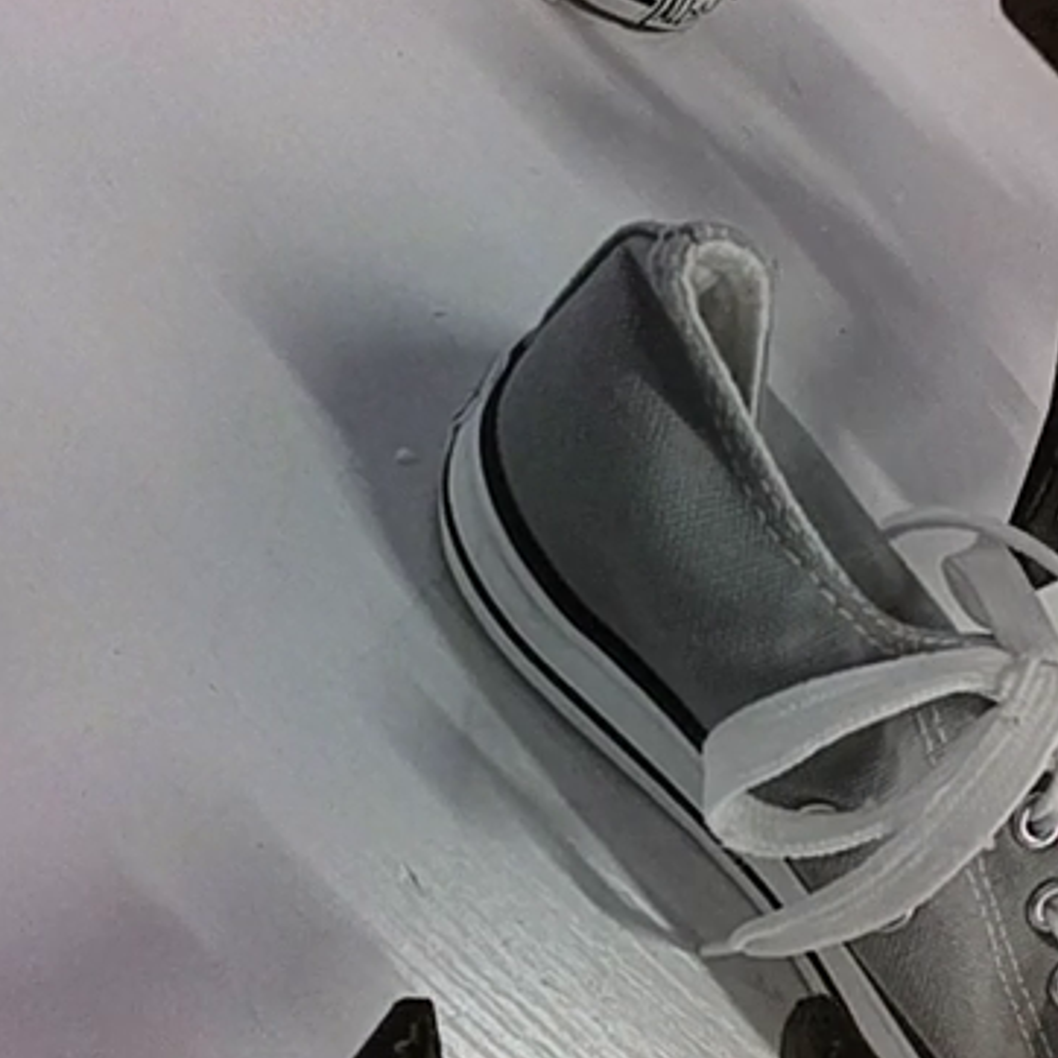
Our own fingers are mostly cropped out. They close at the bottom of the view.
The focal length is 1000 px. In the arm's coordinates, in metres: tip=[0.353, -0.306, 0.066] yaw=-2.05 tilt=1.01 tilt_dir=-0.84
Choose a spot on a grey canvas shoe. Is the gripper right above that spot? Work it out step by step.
Grey canvas shoe: at (875, 749)
Spot straight below the gripper: (438, 1015)
Offset right in the picture: about 0.043 m
Offset up in the picture: about 0.037 m
Picture right, in the arm's axes = (cos(yaw), sin(yaw)) = (cos(-2.05), sin(-2.05)) = (-0.461, -0.887)
Picture up, in the arm's axes = (-sin(yaw), cos(yaw)) = (0.887, -0.461)
Move = offset right * picture right + offset up * picture up = 0.043 * (-0.461, -0.887) + 0.037 * (0.887, -0.461) = (0.013, -0.055) m
Target = tip + move = (0.353, -0.306) + (0.013, -0.055) = (0.366, -0.361) m
Length of the move = sqrt(0.013^2 + (-0.055)^2) = 0.057 m
Lined up (within 0.02 m)? 0.057 >= 0.02, so no
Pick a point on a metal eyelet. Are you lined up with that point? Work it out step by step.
Metal eyelet: at (1050, 889)
Spot straight below the gripper: (438, 1015)
Offset right in the picture: about 0.088 m
Offset up in the picture: about 0.017 m
Picture right, in the arm's axes = (cos(yaw), sin(yaw)) = (cos(-2.05), sin(-2.05)) = (-0.461, -0.887)
Picture up, in the arm's axes = (-sin(yaw), cos(yaw)) = (0.887, -0.461)
Move = offset right * picture right + offset up * picture up = 0.088 * (-0.461, -0.887) + 0.017 * (0.887, -0.461) = (-0.025, -0.086) m
Target = tip + move = (0.353, -0.306) + (-0.025, -0.086) = (0.328, -0.392) m
Length of the move = sqrt((-0.025)^2 + (-0.086)^2) = 0.090 m
Lined up (within 0.02 m)? 0.090 >= 0.02, so no
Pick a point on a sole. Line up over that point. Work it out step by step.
Sole: at (507, 591)
Spot straight below the gripper: (438, 1015)
Offset right in the picture: about 0.001 m
Offset up in the picture: about 0.066 m
Picture right, in the arm's axes = (cos(yaw), sin(yaw)) = (cos(-2.05), sin(-2.05)) = (-0.461, -0.887)
Picture up, in the arm's axes = (-sin(yaw), cos(yaw)) = (0.887, -0.461)
Move = offset right * picture right + offset up * picture up = 0.001 * (-0.461, -0.887) + 0.066 * (0.887, -0.461) = (0.058, -0.031) m
Target = tip + move = (0.353, -0.306) + (0.058, -0.031) = (0.411, -0.337) m
Length of the move = sqrt(0.058^2 + (-0.031)^2) = 0.066 m
Lined up before moving (within 0.02 m)? 0.066 >= 0.02, so no
